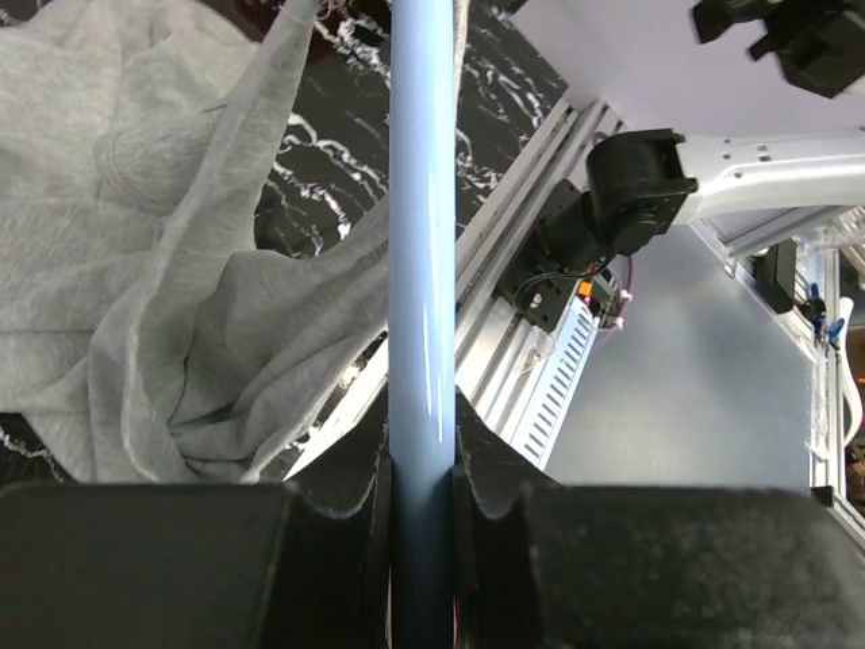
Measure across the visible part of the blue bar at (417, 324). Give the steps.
Real span: about 1.1 cm
Endpoints: (389, 324), (453, 324)
Span in the image = 453 - 389 = 64 px
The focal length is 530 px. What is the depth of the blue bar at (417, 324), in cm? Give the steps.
Distance from the camera = focal length * real span / span in the image = 530 * 1.1 / 64 = 9.1 cm
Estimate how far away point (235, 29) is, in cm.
42.7
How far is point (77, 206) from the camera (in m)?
0.29
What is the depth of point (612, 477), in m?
0.48
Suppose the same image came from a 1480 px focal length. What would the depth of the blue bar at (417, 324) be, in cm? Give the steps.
Distance from the camera = focal length * real span / span in the image = 1480 * 1.1 / 64 = 25.4 cm
